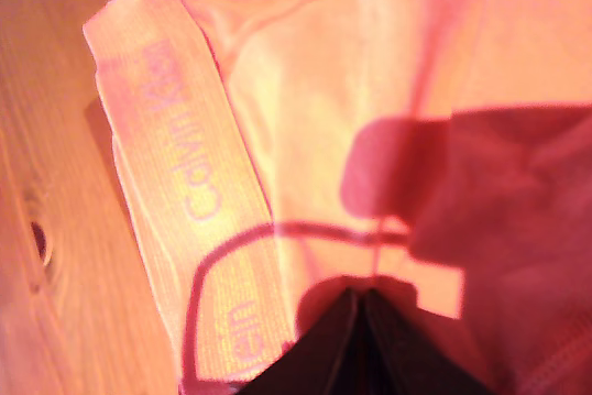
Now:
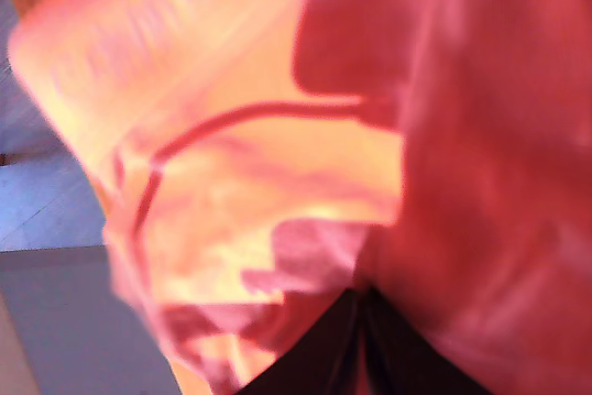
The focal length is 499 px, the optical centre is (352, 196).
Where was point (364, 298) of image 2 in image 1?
on the gripper
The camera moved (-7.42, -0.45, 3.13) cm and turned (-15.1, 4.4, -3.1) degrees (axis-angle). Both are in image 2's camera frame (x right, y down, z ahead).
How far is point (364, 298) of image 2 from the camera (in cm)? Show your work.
Match in image 1: it moves with the camera, so can't triangulate
Depth by eye ~ 12.3 cm
